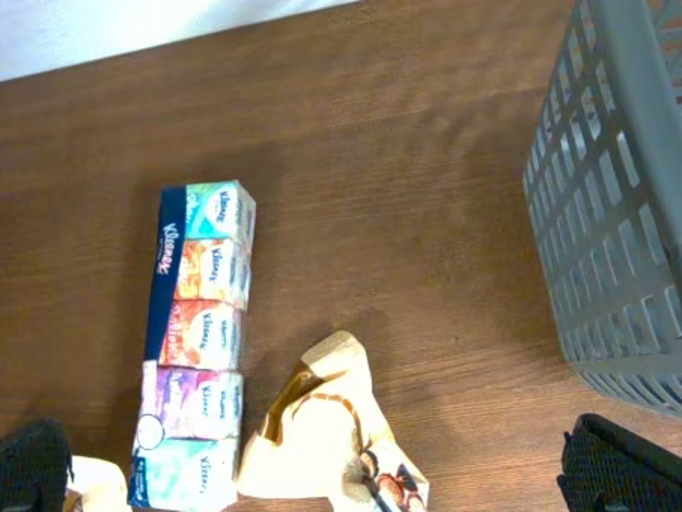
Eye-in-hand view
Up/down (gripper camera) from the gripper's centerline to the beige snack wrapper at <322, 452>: down
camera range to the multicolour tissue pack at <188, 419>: 37.6cm
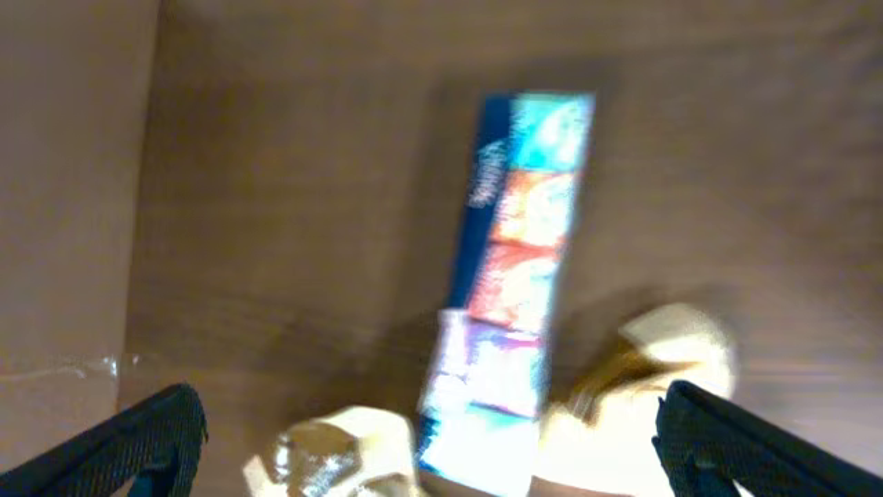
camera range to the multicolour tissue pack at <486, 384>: 28.8cm
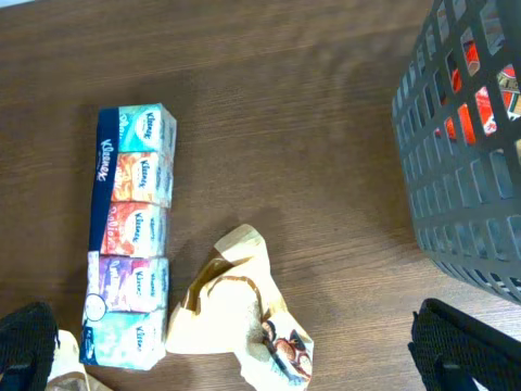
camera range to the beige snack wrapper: 35.4cm
